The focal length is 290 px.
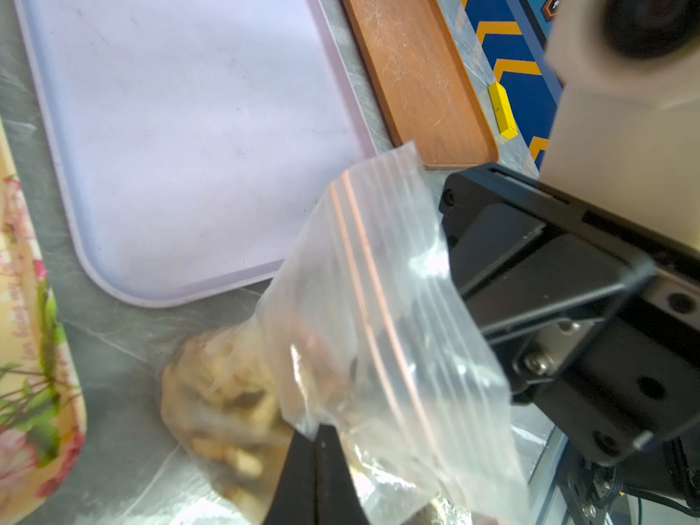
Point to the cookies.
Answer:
(219, 399)

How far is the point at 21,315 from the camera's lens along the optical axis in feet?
0.34

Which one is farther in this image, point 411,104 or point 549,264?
point 411,104

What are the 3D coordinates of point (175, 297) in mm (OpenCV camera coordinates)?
(-90, 17, 142)

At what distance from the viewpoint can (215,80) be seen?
0.19 metres

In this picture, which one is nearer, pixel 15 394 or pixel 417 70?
pixel 15 394

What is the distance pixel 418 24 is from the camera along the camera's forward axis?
41.7 centimetres

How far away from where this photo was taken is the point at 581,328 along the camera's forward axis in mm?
102

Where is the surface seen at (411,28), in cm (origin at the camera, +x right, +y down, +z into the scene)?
(8.1, -29.7, 40.5)

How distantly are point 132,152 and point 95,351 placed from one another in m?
0.10

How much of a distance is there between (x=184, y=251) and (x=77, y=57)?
0.11 metres

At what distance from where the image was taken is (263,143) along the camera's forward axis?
203 mm

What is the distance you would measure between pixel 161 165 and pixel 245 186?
0.161ft

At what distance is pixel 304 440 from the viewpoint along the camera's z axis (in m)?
0.08

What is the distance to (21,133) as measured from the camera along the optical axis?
119 millimetres

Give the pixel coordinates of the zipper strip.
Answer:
[365,281]

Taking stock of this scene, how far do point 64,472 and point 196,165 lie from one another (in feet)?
0.48

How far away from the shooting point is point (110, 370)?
12.1 centimetres

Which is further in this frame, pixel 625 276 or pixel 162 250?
pixel 162 250
